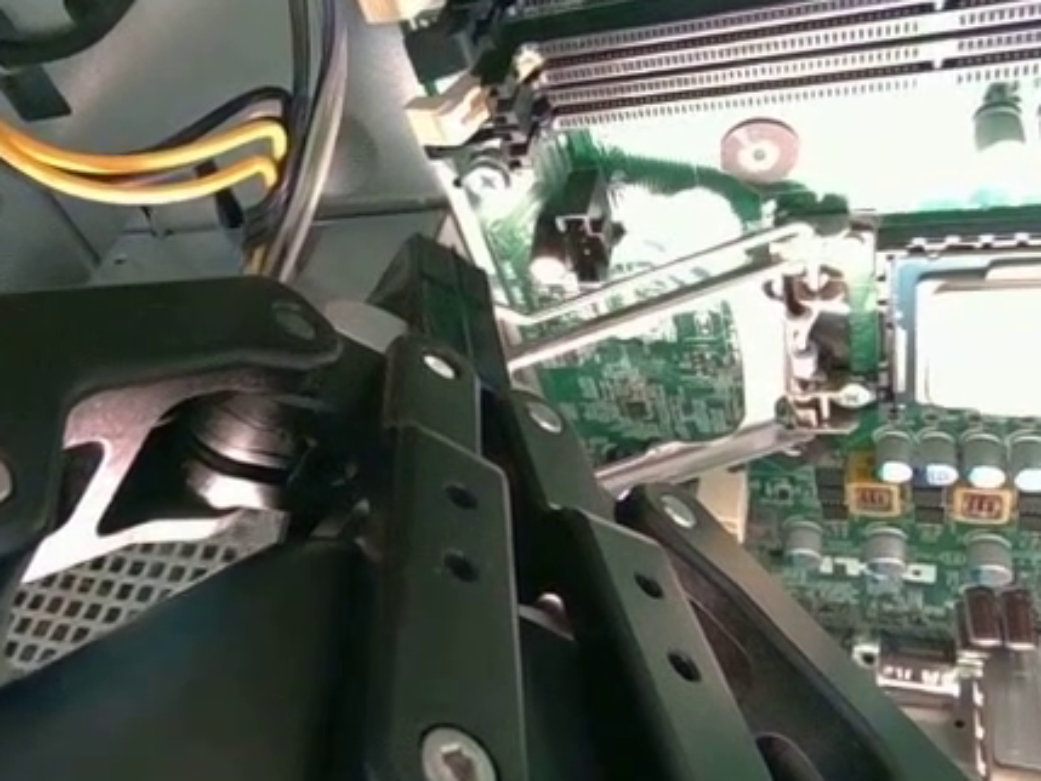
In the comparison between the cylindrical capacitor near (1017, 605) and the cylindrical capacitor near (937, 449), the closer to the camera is the cylindrical capacitor near (937, 449).
